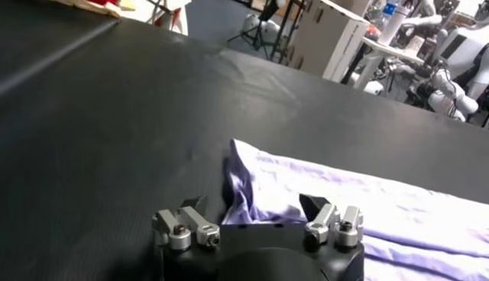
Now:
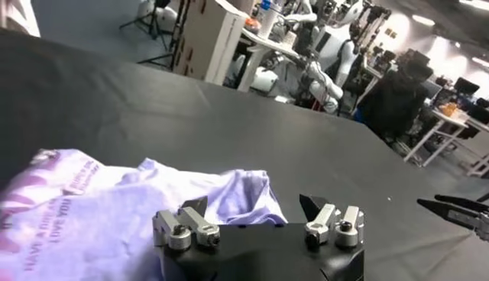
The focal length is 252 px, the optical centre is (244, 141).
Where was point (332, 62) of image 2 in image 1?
[465, 69]
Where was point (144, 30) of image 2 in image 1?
[249, 42]
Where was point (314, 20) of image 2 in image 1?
[438, 23]
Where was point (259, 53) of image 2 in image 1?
[376, 61]
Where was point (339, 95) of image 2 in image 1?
[473, 108]
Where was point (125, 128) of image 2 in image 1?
[304, 123]
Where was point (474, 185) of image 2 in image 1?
out of view
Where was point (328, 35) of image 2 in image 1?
[463, 38]
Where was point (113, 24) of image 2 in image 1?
[224, 38]
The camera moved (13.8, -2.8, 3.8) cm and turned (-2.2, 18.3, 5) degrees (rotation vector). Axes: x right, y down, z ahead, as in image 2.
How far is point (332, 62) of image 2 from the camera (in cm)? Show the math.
Same point in image 1: (465, 69)
Lens distortion: small
With the camera's turn undone = (465, 69) rotated by (2.2, -18.3, -5) degrees = (347, 60)
Parallax in x = 347 - 332 = 15 px
Pixels from centre = 347 - 244 = 103 px
Depth = (focal length * move right - pixels from centre * move ahead) / parallax = (252 * 13.8 - 103 * 3.8) / 15 = (3477.6 - 391.4) / 15 = 3086.2 / 15 = 205.7 cm
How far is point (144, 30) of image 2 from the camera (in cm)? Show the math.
Same point in image 1: (249, 42)
Lens distortion: small
With the camera's turn undone = (249, 42) rotated by (2.2, -18.3, -5) degrees = (156, 29)
Parallax in x = 156 - 144 = 12 px
Pixels from centre = 156 - 244 = -88 px
Depth = (focal length * move right - pixels from centre * move ahead) / parallax = (252 * 13.8 - (-88) * 3.8) / 12 = (3477.6 - (-334.4)) / 12 = 3812 / 12 = 317.7 cm
